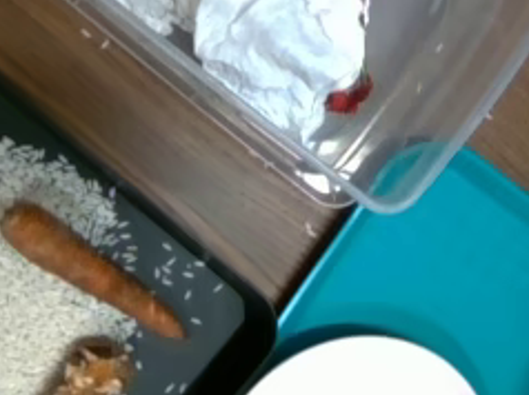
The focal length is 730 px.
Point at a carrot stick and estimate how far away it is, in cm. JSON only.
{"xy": [41, 236], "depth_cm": 38.4}
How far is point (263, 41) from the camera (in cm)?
38.9
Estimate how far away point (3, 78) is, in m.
0.400
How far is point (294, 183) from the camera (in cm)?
44.6
